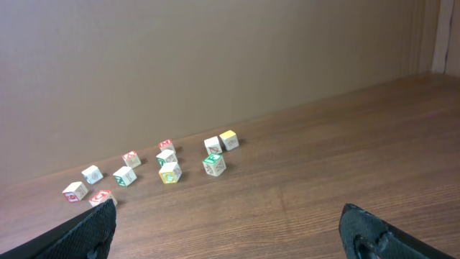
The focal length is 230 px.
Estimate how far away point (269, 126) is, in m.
0.566
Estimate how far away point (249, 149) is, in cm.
49.6
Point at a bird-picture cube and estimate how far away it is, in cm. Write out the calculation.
Position in the image: (213, 162)
Edge pixels: (210, 154), (218, 174)
Span in pixels = √((218 − 210)² + (174 − 154)²) = 22 px
Real span ≈ 4.1 cm
Depth = focal length × real span / span in pixels = 230 × 4.1 / 22 = 42.9 cm
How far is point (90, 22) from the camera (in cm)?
51.7
